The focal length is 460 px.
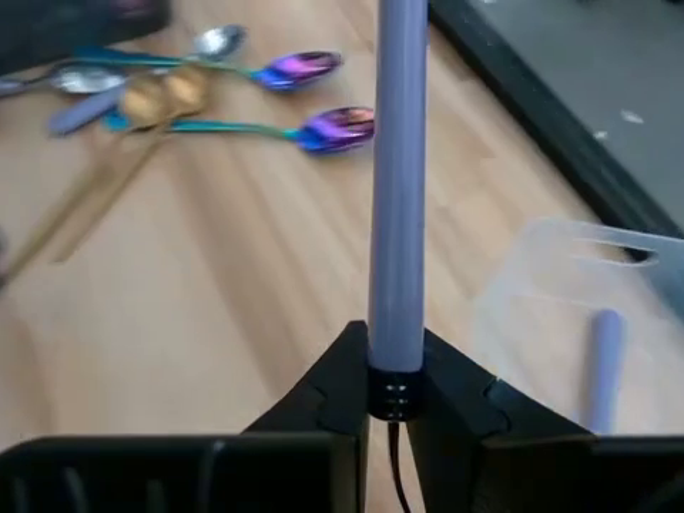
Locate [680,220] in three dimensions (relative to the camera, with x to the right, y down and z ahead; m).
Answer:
(1.097, -0.118, 1.470)

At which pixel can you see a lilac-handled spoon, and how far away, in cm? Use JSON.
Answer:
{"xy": [396, 170], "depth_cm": 9.1}

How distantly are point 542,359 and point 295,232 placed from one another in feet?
0.617

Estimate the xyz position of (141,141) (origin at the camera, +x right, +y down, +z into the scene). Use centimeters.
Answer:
(-14.8, -8.5, 34.4)

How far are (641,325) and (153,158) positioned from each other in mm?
374

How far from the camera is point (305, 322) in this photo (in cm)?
29.9

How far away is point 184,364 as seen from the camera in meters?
0.278

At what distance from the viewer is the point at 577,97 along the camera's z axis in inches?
65.84

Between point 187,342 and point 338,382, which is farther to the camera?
point 187,342

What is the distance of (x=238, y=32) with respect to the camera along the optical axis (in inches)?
15.10

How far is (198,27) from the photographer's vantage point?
1.322 feet

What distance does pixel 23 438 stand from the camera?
0.252m

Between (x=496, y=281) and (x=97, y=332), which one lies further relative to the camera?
(x=496, y=281)

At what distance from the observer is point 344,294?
0.310 metres

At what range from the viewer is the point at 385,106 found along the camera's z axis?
93 millimetres

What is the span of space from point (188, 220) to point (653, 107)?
76.29 inches

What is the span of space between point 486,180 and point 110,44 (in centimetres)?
32.5

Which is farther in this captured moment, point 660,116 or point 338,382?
point 660,116
